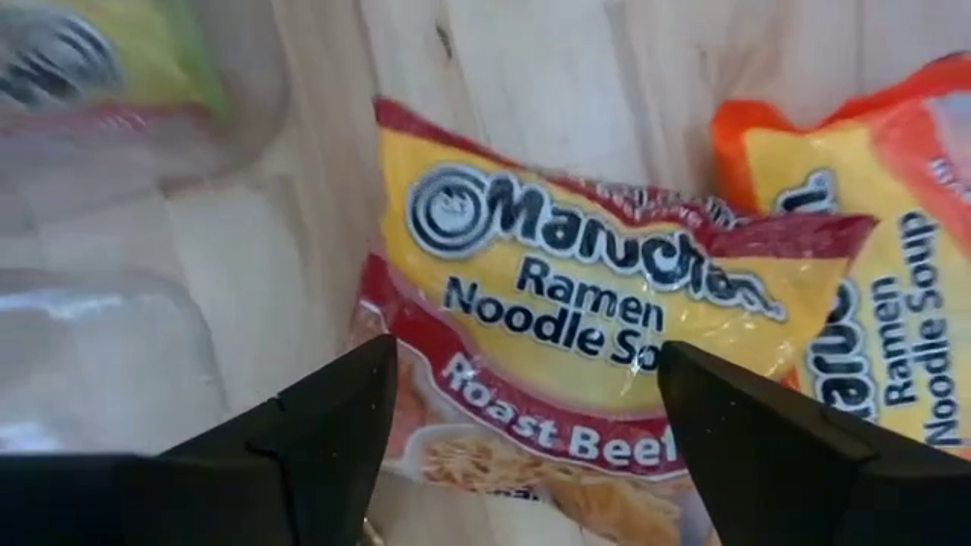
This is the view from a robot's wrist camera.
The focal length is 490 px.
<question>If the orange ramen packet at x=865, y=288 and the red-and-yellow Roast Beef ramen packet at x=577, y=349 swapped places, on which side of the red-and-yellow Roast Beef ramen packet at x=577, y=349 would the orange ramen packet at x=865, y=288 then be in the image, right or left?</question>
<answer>left</answer>
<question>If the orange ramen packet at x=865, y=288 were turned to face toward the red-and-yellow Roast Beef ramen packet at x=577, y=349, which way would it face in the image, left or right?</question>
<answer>left</answer>
